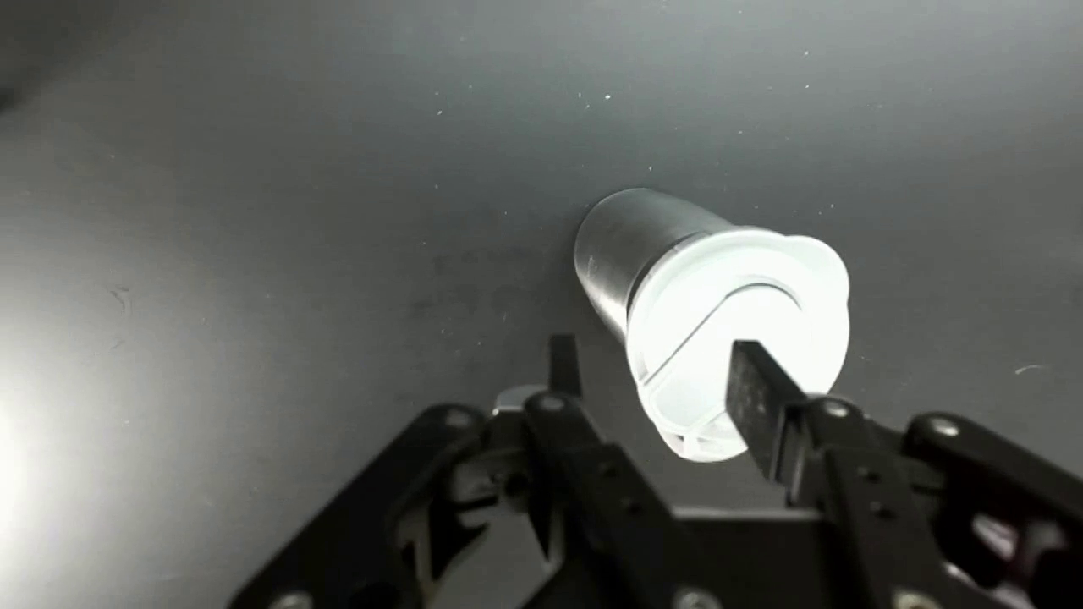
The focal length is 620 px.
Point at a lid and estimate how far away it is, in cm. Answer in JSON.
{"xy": [750, 284], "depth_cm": 23.5}
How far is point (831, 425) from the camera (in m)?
0.120
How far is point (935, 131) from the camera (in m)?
0.464
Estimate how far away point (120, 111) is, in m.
0.440
